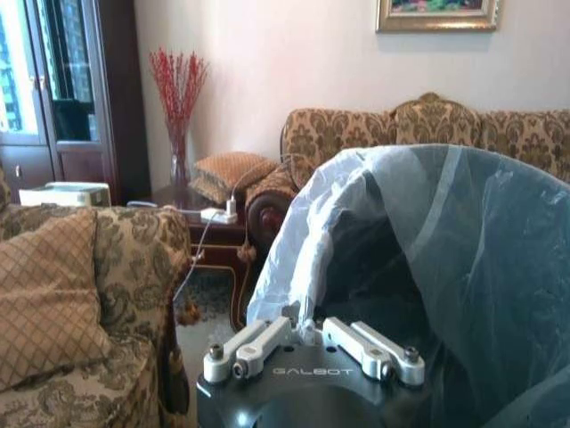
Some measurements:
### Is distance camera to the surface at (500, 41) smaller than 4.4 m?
yep

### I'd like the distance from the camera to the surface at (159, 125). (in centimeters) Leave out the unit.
226.7

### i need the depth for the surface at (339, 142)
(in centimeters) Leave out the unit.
187.2

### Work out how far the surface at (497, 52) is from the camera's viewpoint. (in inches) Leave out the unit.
78.9

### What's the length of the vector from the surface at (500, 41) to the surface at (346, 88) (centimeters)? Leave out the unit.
106.5

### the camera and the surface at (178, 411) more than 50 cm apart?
yep

